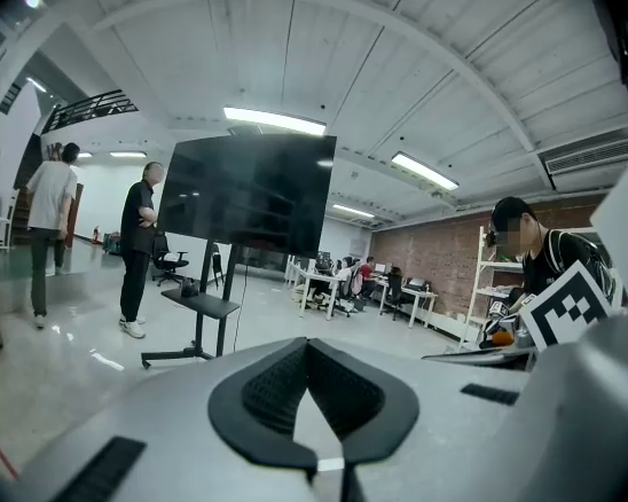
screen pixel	<245, 194>
